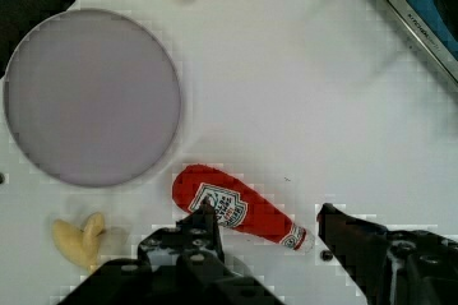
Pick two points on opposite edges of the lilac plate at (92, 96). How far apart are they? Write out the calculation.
Physical size ≈ 23.5 cm
Edge pixels: (4, 98), (180, 98)
Size in pixels = 180 - 4 = 176 px
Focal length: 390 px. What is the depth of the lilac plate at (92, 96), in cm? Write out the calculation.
Depth = focal length × physical size / size in pixels = 390 × 23.5 / 176 = 52.1 cm
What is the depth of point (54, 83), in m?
0.531
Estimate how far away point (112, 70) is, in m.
0.539
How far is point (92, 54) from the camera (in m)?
0.534
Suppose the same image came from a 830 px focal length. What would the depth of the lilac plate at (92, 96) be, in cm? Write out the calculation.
Depth = focal length × physical size / size in pixels = 830 × 23.5 / 176 = 110.8 cm
